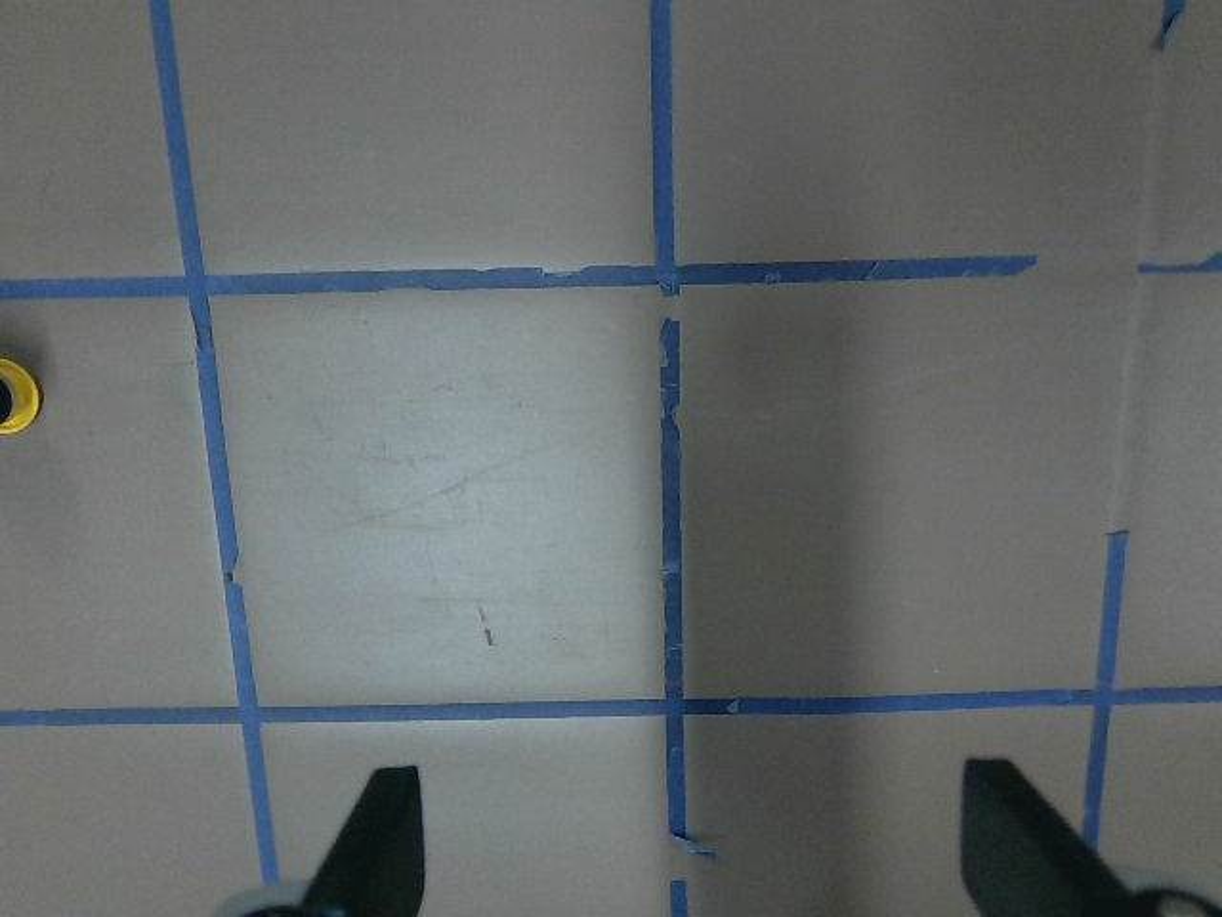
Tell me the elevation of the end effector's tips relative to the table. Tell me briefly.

The tips are 0.316 meters up.

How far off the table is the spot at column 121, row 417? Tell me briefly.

It's 0.000 meters up.

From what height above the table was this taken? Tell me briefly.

The camera is at 0.460 meters.

